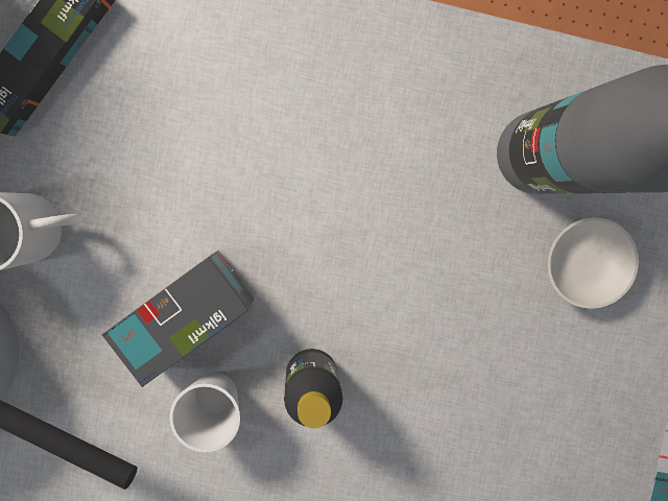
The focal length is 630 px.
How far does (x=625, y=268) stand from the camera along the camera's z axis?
67.7 centimetres

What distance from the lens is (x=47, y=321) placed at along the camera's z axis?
664 millimetres

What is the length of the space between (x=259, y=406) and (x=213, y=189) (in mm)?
242

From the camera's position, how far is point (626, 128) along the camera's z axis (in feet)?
1.401

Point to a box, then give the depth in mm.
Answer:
(180, 318), 600 mm

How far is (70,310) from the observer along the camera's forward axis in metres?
0.665

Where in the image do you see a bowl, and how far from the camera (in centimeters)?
(593, 263), 68.7 centimeters

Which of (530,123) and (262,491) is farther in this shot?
(262,491)

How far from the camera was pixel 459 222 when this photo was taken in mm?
679

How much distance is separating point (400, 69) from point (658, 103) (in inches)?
11.91

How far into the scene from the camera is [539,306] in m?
0.692

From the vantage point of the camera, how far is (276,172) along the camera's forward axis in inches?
26.14

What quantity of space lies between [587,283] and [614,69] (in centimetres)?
22.8

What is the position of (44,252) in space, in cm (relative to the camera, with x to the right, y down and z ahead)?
(-29.9, 0.2, 63.2)

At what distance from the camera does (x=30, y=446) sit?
0.675 meters

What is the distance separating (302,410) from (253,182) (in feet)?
0.808

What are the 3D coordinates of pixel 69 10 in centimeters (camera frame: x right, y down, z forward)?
(-26.1, -23.6, 60.5)
